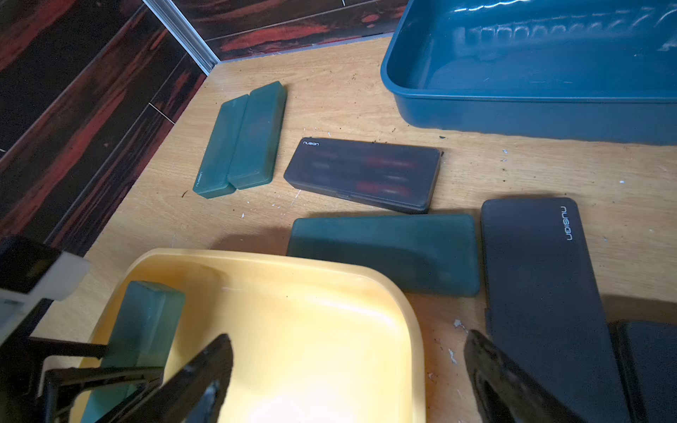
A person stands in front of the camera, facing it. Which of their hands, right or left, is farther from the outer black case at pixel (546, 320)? right
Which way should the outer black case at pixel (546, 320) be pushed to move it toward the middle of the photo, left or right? left
